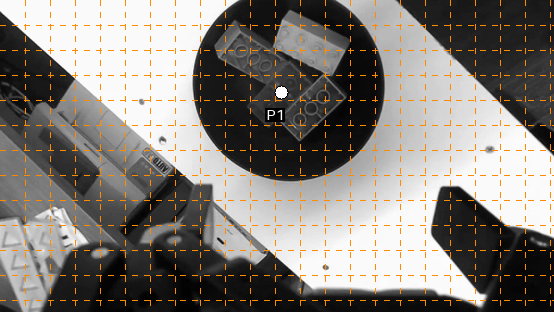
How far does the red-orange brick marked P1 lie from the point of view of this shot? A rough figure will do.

41 cm

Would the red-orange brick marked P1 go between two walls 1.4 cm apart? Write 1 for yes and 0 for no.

0

